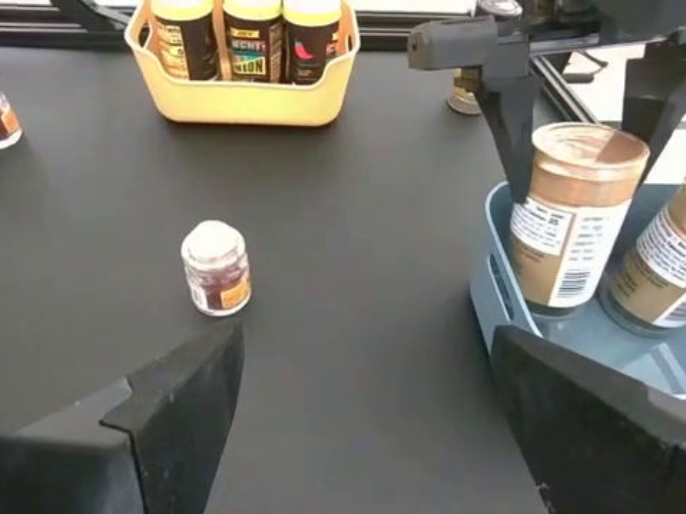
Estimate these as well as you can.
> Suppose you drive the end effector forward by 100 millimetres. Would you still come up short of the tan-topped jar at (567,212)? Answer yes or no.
yes
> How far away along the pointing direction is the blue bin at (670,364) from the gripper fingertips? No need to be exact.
173 millimetres
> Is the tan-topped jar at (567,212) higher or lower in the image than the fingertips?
higher
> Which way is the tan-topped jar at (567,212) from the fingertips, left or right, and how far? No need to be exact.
right: 119 millimetres
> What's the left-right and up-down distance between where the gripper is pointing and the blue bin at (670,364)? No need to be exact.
right: 223 millimetres; down: 122 millimetres
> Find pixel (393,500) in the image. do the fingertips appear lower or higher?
higher
